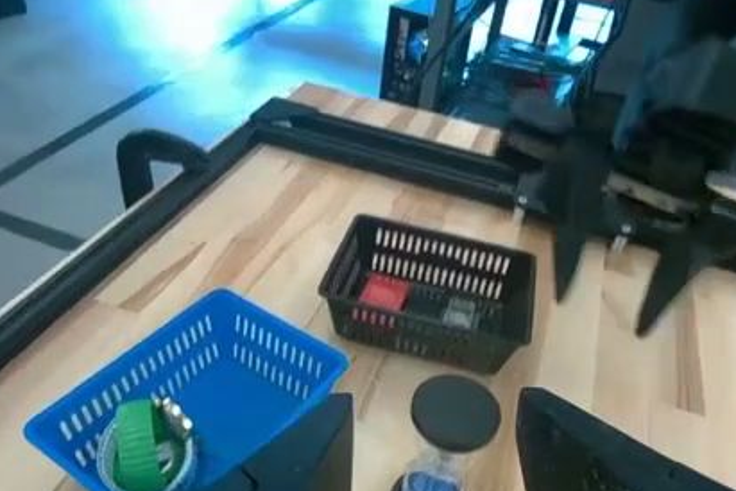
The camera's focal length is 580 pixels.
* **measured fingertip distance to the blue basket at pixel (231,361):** 13.2 inches
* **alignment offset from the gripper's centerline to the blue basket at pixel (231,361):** 4.9 inches left, then 4.8 inches down
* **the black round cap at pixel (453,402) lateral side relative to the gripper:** Right
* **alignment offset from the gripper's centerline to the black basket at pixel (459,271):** 1.9 inches right, then 3.2 inches down
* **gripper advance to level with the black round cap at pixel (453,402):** 6.6 inches
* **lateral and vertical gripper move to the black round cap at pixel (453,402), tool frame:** 0.9 inches right, then 3.5 inches down
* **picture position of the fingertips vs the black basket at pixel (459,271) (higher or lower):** Lower
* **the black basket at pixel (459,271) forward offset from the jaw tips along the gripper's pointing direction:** 15.1 inches
